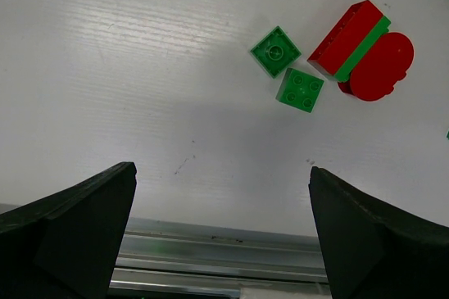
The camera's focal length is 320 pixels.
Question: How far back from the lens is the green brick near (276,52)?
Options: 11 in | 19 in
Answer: 11 in

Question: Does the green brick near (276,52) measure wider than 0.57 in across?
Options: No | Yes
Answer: Yes

